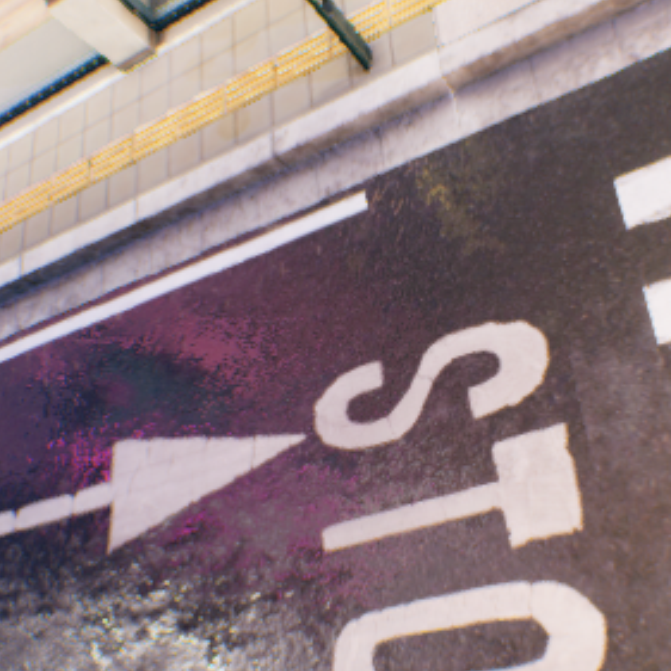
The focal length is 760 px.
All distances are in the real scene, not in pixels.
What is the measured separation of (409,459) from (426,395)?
400 millimetres

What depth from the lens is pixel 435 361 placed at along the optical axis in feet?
15.1

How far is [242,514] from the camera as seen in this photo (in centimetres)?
503

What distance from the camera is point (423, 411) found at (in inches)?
178

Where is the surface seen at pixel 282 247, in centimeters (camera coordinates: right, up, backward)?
(-36, 64, -566)

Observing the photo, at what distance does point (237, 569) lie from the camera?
4.90 meters

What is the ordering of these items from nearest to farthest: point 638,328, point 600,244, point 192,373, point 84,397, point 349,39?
point 638,328 < point 600,244 < point 349,39 < point 192,373 < point 84,397

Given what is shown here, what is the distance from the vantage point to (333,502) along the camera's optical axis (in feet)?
15.3

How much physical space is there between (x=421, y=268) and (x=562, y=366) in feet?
3.92

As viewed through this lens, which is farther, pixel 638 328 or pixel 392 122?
pixel 392 122

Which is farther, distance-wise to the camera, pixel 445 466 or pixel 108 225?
pixel 108 225

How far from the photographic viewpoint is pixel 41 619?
5729 millimetres

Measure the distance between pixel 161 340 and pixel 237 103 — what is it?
1.95 meters

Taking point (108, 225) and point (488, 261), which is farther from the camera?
point (108, 225)

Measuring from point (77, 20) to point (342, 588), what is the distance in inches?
202

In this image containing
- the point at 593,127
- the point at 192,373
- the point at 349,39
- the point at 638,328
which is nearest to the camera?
the point at 638,328

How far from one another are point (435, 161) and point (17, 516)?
427 centimetres

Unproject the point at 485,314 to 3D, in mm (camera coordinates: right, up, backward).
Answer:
(919, 125, -4523)

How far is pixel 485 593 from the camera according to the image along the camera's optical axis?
395 centimetres

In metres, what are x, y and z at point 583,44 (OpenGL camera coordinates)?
(1.59, 1.84, -4.77)

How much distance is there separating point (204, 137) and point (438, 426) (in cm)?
322

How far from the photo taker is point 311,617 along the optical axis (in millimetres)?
4485

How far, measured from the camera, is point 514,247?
4567mm
